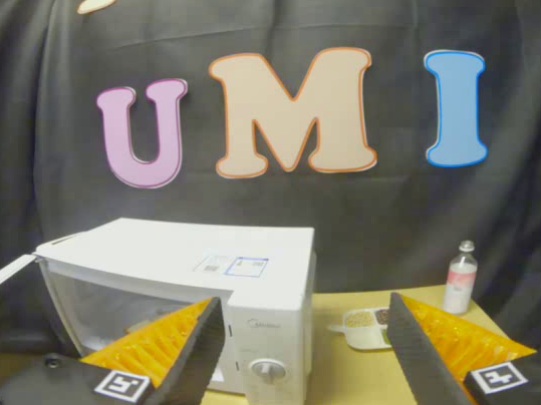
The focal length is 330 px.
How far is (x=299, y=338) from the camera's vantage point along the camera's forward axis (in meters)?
0.319

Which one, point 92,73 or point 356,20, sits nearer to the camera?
point 356,20

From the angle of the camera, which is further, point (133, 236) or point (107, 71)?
point (107, 71)

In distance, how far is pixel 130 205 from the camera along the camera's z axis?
0.795m

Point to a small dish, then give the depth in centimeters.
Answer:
(366, 328), 57.3 centimeters

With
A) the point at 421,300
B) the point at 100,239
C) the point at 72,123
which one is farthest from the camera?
the point at 72,123

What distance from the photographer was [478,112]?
0.586m

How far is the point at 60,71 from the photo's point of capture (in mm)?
735

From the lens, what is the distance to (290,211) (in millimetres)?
715

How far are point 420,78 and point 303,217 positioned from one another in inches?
17.29

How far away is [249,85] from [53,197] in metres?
0.720

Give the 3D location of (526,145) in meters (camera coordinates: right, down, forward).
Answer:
(0.610, -0.135, 0.571)

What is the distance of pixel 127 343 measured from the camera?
0.107 meters

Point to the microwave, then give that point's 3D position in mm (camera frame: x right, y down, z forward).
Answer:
(219, 269), at (-66, 97, 396)

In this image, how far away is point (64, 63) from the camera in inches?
28.69

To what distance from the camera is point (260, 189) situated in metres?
0.715

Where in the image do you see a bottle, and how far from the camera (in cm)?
[460, 277], 54.3 cm

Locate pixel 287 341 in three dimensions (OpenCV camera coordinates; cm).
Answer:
(1.5, 17.4, 32.0)

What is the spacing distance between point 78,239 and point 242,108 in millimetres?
455

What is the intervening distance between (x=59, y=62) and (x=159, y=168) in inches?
20.82
